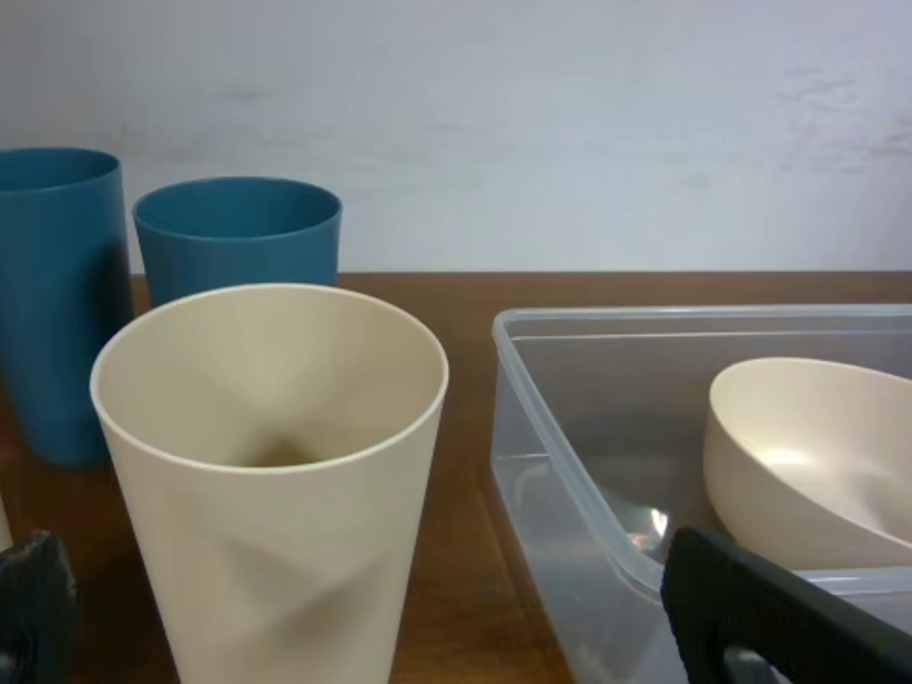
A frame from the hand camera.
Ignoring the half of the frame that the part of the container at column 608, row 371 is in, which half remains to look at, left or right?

Left.

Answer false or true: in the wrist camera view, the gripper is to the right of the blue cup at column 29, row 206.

True.

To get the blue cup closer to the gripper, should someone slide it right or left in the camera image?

Right.

